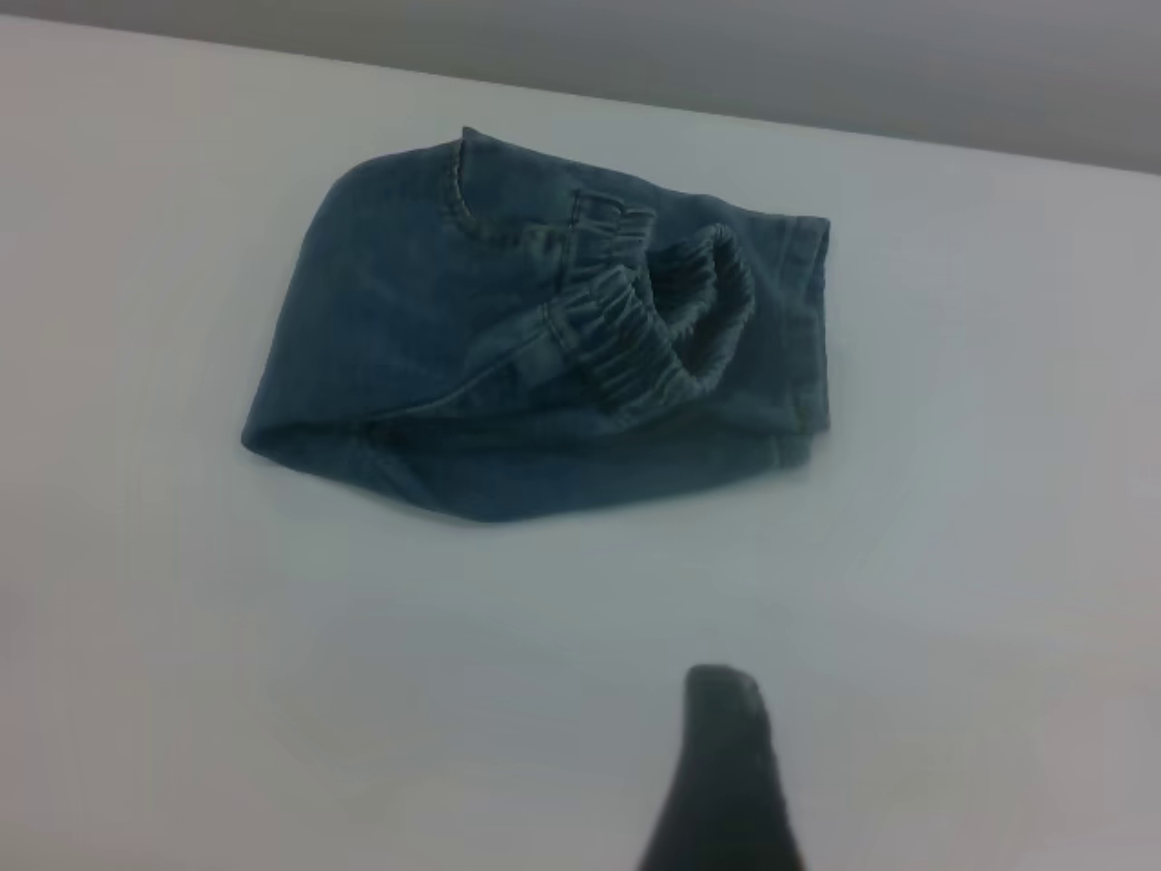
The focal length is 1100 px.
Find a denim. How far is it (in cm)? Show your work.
Location: (521, 334)
Endpoints: (293, 279), (827, 415)
Apparent span = √((827 - 293)² + (415 - 279)²) = 551 px
Actual span ≈ 30.4 cm
Depth = focal length · actual span / apparent span = 1100 · 30.4 / 551 = 60.7 cm
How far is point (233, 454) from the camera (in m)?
0.58
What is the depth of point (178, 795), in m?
0.47
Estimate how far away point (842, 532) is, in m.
0.54
